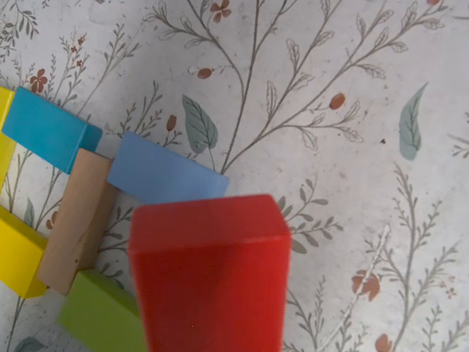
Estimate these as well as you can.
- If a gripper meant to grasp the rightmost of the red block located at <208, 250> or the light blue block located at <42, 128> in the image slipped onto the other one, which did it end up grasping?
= the light blue block
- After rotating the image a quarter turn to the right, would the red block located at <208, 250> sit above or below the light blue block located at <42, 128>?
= below
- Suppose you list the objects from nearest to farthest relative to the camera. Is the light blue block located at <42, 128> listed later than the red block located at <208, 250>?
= yes
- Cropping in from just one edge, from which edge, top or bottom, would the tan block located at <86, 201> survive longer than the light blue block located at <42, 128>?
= top
